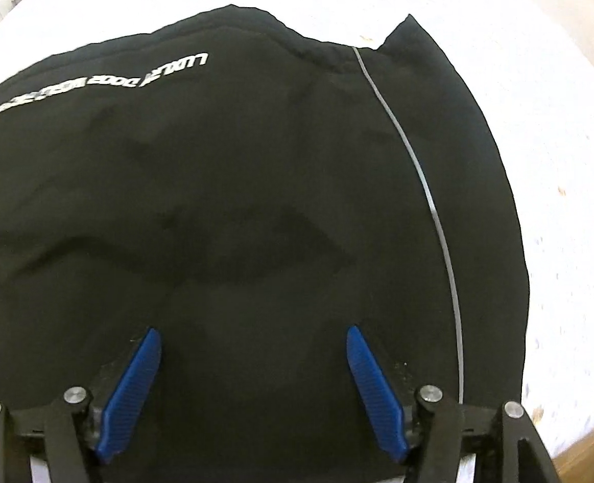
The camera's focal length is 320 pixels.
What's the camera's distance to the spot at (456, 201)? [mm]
Close to 159 mm.
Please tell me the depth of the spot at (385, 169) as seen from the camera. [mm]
I'd say 159 mm.
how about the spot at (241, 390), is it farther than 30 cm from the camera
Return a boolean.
false
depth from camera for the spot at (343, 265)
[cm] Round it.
The depth is 14 cm.
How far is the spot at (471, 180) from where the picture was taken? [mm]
Estimated at 164 mm.
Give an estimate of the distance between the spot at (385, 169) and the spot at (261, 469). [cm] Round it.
Looks like 16 cm.
